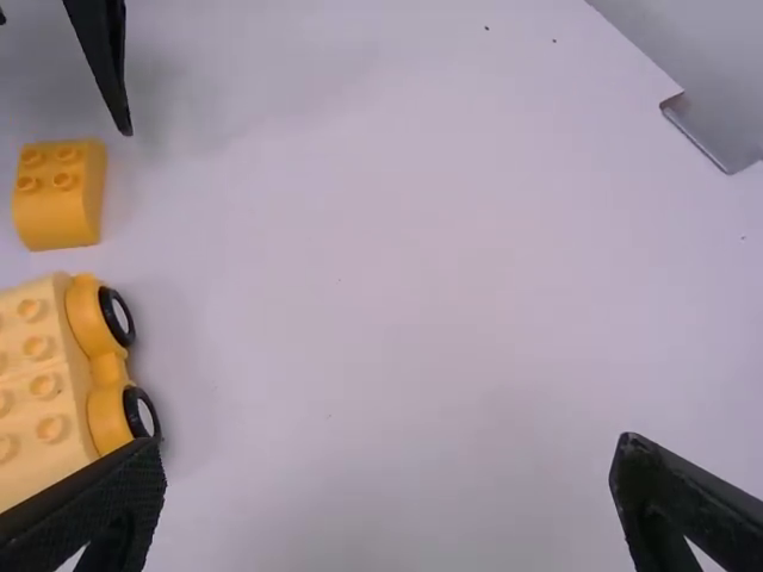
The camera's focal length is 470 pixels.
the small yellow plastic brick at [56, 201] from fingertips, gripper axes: left: 6.2 inches, up: 0.6 inches, forward: 5.7 inches
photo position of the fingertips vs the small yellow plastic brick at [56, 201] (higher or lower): lower
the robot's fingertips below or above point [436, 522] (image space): above
